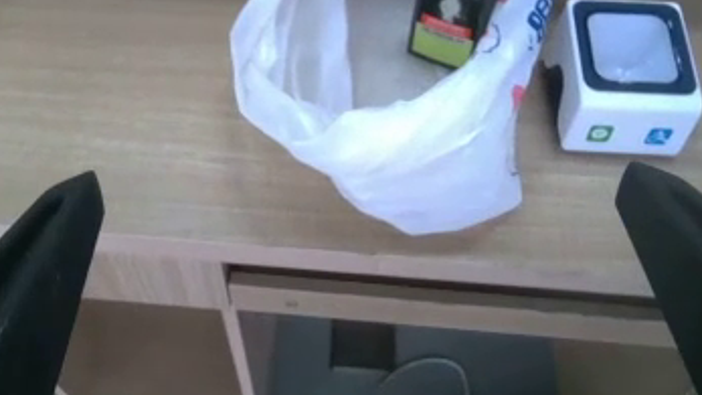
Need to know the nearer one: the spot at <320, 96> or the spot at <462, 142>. the spot at <462, 142>
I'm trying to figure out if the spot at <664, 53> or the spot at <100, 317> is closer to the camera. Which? the spot at <664, 53>
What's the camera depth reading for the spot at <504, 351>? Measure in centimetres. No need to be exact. 120 cm
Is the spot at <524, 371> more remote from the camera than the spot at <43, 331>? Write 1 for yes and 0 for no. 1
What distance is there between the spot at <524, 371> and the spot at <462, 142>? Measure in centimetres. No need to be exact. 85 cm
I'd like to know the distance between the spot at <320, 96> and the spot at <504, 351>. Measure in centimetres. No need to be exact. 81 cm
